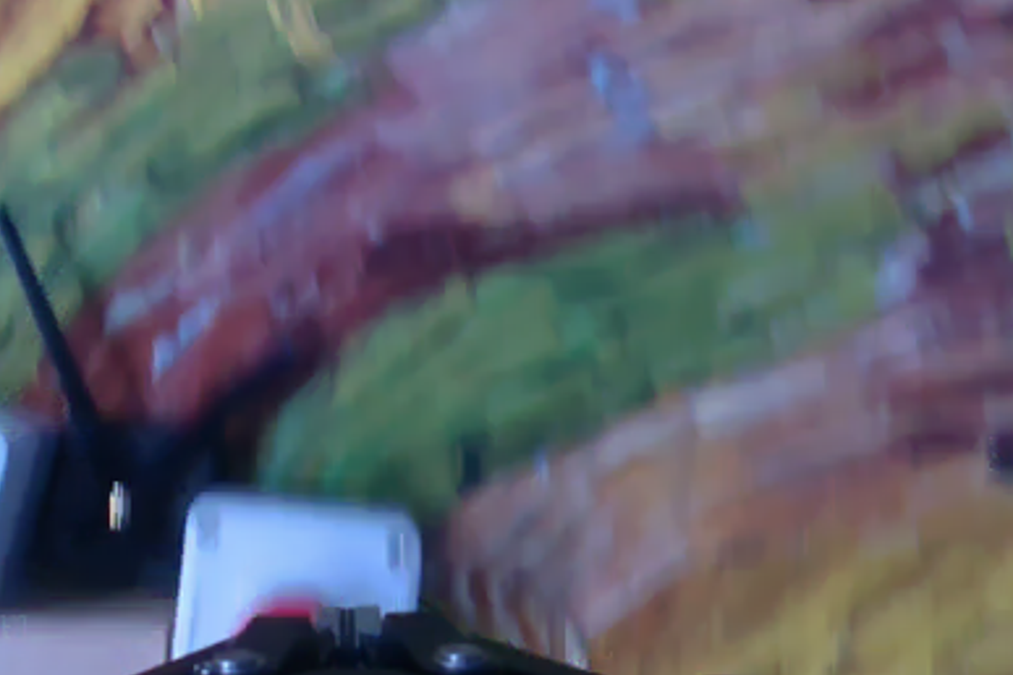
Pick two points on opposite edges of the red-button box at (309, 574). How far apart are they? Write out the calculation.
True span ≈ 7.2 cm
Edges: (179, 574), (420, 574)
Span in the image = 420 − 179 = 241 px
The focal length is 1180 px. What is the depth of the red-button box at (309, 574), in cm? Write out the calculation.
Distance = focal length × true span / span in the image = 1180 × 7.2 / 241 = 35.3 cm
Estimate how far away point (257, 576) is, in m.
0.355
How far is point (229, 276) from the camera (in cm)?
42.7
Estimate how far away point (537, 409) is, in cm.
42.4
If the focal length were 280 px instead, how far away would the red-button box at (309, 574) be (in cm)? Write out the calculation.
Distance = focal length × true span / span in the image = 280 × 7.2 / 241 = 8.4 cm
